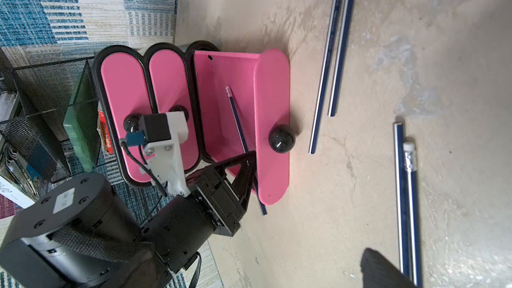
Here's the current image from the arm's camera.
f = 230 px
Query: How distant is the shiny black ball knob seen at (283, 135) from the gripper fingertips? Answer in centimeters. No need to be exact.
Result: 17
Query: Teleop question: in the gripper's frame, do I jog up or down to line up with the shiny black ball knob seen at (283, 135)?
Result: down
